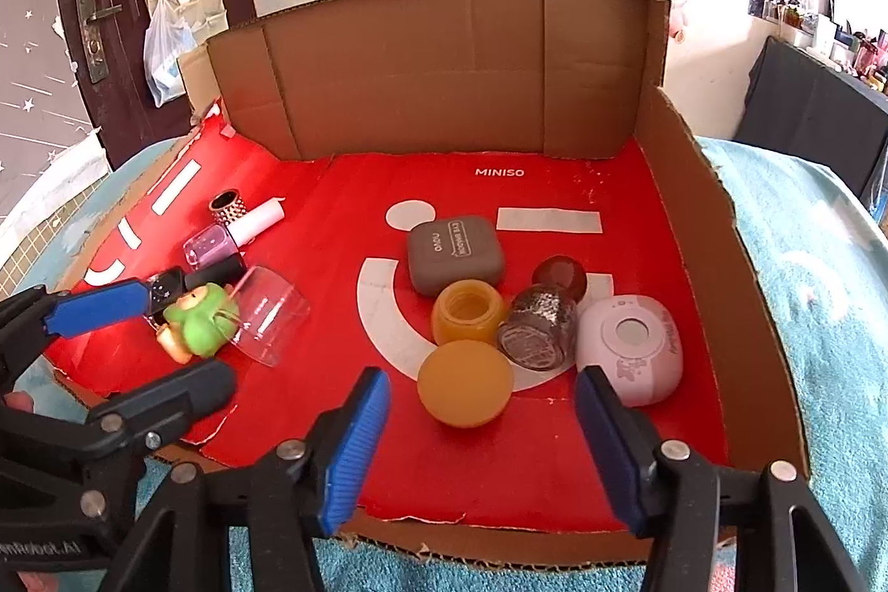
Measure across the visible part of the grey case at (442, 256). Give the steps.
Physical size ≈ 4.8 cm
Edge pixels: (407, 264), (500, 245)
Apparent size = √((500 − 407)² + (264 − 245)²) = 95 px
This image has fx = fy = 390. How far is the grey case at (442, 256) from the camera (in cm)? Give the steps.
Depth = focal length × physical size / apparent size = 390 × 4.8 / 95 = 19.7 cm
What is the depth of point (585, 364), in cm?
14.9
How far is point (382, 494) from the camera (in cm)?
13.2
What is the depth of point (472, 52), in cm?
23.8
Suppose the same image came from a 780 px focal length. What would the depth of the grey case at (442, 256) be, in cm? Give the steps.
Depth = focal length × physical size / apparent size = 780 × 4.8 / 95 = 39.4 cm
